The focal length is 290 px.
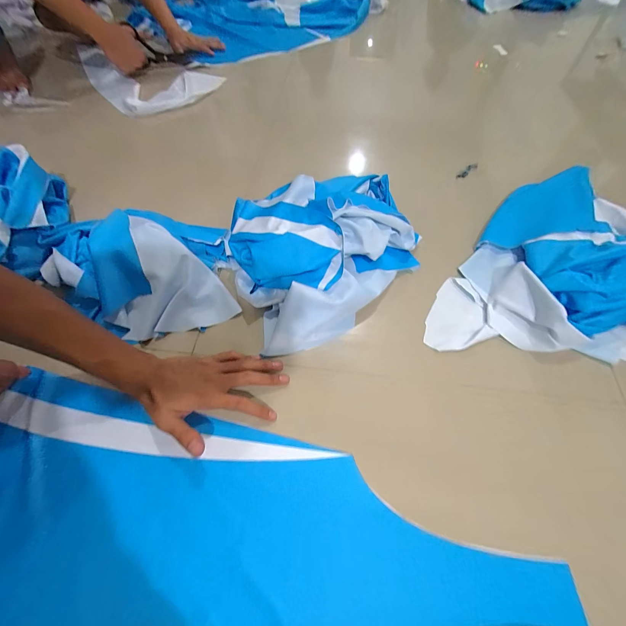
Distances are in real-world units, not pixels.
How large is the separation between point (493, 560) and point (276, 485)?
24.4 cm

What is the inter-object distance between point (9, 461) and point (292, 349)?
381 mm

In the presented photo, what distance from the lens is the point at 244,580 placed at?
0.996 feet

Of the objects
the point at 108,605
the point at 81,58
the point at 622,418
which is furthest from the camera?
the point at 81,58

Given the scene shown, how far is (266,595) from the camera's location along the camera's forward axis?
29.6 cm

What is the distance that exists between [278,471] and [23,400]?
0.36 meters

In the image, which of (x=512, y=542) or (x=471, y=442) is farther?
(x=471, y=442)

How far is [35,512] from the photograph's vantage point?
0.34 meters

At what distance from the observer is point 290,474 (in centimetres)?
34.5

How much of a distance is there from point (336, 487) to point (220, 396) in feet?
0.59

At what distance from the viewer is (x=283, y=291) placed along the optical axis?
16.97 inches

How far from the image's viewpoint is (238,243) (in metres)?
0.44

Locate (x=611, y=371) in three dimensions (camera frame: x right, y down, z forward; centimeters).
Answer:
(42.4, 8.3, 40.5)

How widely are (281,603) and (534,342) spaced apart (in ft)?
1.46

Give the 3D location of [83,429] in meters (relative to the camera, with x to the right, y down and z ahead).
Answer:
(-0.295, 0.150, 0.367)

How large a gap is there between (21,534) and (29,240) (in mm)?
427

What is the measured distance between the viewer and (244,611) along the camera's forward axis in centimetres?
28.9

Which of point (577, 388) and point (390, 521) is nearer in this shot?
point (390, 521)

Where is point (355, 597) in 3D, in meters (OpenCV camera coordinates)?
(0.044, 0.289, 0.290)

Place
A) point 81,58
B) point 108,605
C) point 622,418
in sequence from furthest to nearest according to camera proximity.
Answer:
1. point 81,58
2. point 622,418
3. point 108,605

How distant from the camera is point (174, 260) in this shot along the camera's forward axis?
1.429 ft

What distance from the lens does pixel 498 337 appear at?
1.382 ft

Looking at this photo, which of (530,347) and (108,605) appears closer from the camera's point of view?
(108,605)
